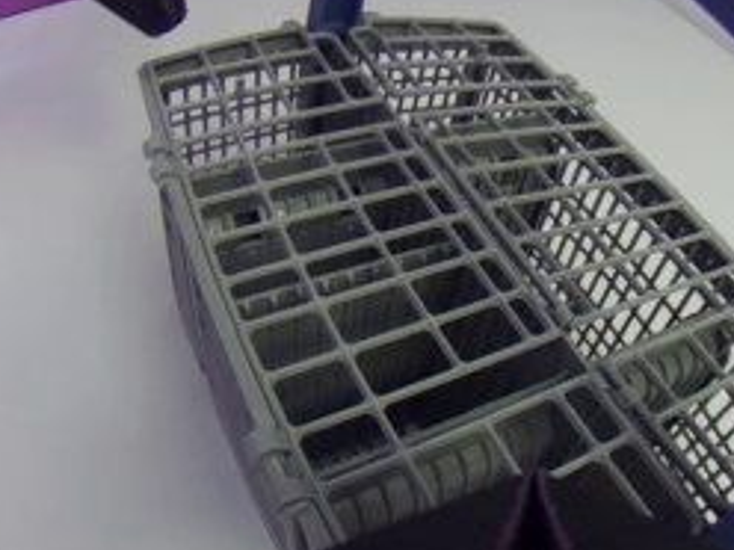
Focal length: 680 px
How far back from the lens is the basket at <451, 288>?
0.18 m
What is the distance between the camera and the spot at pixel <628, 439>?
0.13 m
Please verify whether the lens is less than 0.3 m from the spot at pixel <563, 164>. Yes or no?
yes
